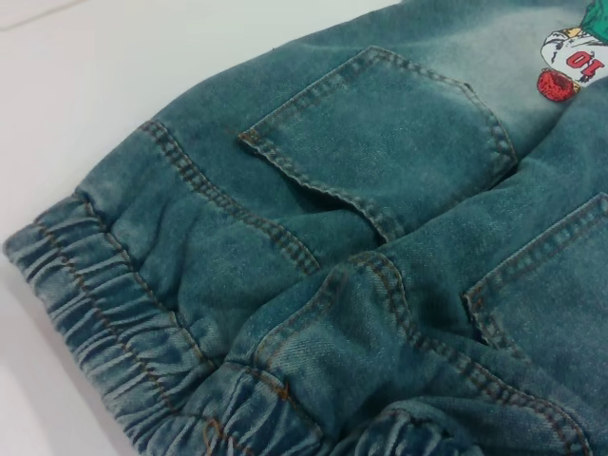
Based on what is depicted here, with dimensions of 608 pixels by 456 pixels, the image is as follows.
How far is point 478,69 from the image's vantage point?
369 millimetres

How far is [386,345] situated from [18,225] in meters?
0.18

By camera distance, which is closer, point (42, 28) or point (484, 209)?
point (484, 209)

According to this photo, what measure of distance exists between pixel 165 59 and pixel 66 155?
9.1 centimetres

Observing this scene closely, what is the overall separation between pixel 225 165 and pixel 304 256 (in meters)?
0.07

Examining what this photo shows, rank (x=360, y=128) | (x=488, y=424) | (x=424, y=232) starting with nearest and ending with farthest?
(x=488, y=424) < (x=424, y=232) < (x=360, y=128)

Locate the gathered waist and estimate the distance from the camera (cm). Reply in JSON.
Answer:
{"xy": [105, 314], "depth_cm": 24.8}

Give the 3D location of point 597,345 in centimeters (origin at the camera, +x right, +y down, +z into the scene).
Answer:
(13.4, 5.1, 26.3)

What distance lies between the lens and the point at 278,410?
0.726 feet

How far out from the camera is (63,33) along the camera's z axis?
0.36m

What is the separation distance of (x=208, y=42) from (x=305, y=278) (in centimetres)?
18.8

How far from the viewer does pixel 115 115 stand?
325mm

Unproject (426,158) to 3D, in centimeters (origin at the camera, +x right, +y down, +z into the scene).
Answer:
(7.1, -4.0, 32.0)

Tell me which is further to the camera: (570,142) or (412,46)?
(412,46)

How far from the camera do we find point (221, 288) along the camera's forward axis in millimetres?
252

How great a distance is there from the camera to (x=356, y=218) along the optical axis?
28.2 centimetres

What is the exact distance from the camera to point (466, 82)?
0.36 metres

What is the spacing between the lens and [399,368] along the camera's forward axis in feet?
0.78

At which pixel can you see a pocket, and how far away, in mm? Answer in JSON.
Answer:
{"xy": [380, 142], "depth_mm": 322}
